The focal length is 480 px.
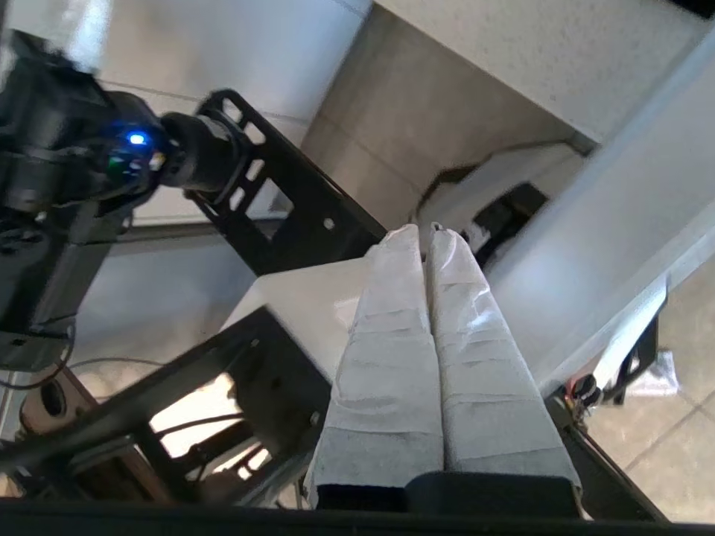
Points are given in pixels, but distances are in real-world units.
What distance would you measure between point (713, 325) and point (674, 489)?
14.59 inches

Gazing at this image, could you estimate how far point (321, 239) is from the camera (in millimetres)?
558

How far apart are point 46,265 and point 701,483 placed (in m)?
1.212

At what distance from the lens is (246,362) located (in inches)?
11.67

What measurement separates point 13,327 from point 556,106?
0.581m

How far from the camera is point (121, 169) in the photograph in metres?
0.445

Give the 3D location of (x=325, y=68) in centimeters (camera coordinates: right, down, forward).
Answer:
(-7.9, -49.9, 120.5)

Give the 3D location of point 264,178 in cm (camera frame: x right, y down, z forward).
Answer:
(-11.0, -10.7, 57.5)

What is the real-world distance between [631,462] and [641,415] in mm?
119

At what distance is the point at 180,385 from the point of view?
274 mm

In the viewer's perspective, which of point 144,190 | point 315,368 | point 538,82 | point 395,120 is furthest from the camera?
point 395,120

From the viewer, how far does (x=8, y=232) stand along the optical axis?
443mm

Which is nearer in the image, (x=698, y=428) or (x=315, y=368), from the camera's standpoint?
(x=315, y=368)

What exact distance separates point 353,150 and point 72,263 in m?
0.920

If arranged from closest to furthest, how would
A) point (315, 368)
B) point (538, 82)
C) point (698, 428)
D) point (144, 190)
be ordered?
1. point (315, 368)
2. point (538, 82)
3. point (144, 190)
4. point (698, 428)

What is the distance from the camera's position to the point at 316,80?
1209 millimetres

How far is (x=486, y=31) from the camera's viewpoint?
14.78 inches

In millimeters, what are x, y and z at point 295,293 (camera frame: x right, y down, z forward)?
(-42, 17, 325)

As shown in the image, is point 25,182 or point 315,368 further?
point 25,182

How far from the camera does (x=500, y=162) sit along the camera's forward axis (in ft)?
2.918

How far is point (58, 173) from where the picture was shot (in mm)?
417

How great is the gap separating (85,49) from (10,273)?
228 mm
